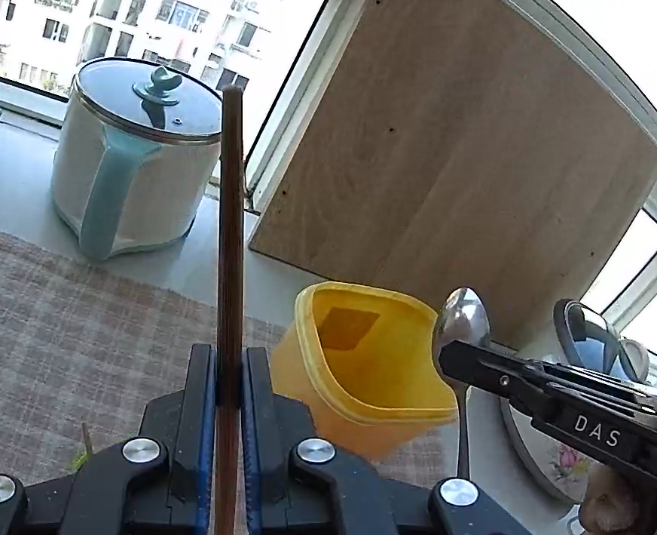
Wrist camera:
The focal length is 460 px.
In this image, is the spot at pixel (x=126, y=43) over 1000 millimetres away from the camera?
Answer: no
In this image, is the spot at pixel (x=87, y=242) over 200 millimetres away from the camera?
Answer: yes
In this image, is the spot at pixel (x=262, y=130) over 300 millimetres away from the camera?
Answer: yes
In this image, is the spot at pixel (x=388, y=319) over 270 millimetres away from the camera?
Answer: yes
